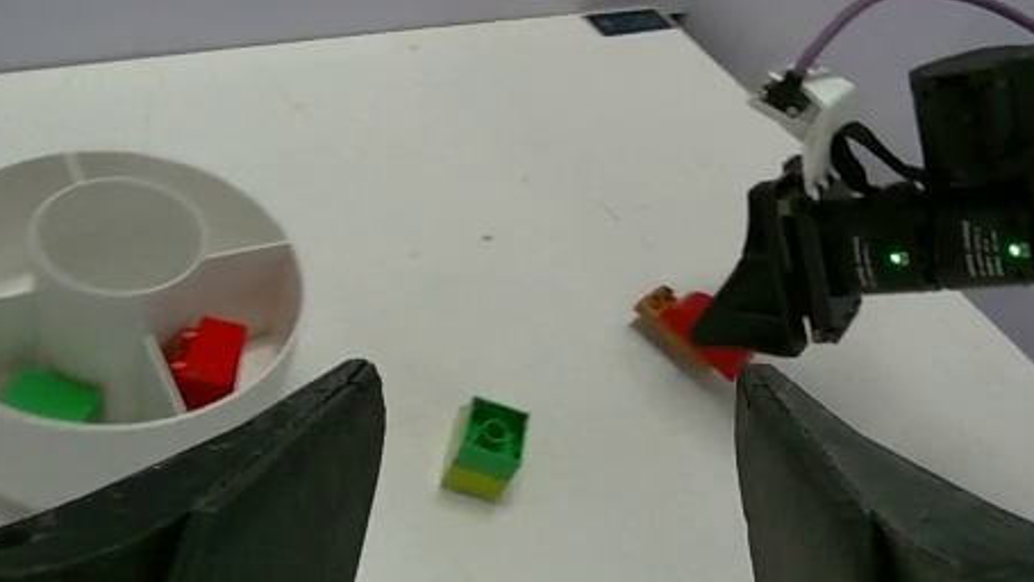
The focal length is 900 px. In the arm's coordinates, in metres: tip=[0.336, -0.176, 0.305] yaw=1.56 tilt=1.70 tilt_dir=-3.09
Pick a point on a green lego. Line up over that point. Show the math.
Green lego: pixel (42, 392)
Going straight down, the gripper lands: below the image
Error right in the image: about -0.139 m
Error up in the image: about 0.129 m
Image right, in the arm's axes = (cos(yaw), sin(yaw)) = (cos(1.56), sin(1.56)) = (0.011, 1.000)
Image up, in the arm's axes = (-sin(yaw), cos(yaw)) = (-1.000, 0.011)
Move = error right * image right + error up * image up = -0.139 * (0.011, 1.000) + 0.129 * (-1.000, 0.011) = (-0.131, -0.138) m
New position = tip + move = (0.336, -0.176) + (-0.131, -0.138) = (0.205, -0.314) m
Length of the move = sqrt((-0.131)^2 + (-0.138)^2) = 0.190 m
Lined up before the move (within 0.02 m)? 0.190 >= 0.02, so no
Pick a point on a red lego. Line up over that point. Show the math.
Red lego: pixel (203, 358)
Going straight down, the gripper lands: below the image
Error right in the image: about -0.084 m
Error up in the image: about 0.143 m
Image right, in the arm's axes = (cos(yaw), sin(yaw)) = (cos(1.56), sin(1.56)) = (0.011, 1.000)
Image up, in the arm's axes = (-sin(yaw), cos(yaw)) = (-1.000, 0.011)
Move = error right * image right + error up * image up = -0.084 * (0.011, 1.000) + 0.143 * (-1.000, 0.011) = (-0.144, -0.082) m
New position = tip + move = (0.336, -0.176) + (-0.144, -0.082) = (0.192, -0.258) m
Length of the move = sqrt((-0.144)^2 + (-0.082)^2) = 0.166 m
Lined up before the move (within 0.02 m)? 0.166 >= 0.02, so no
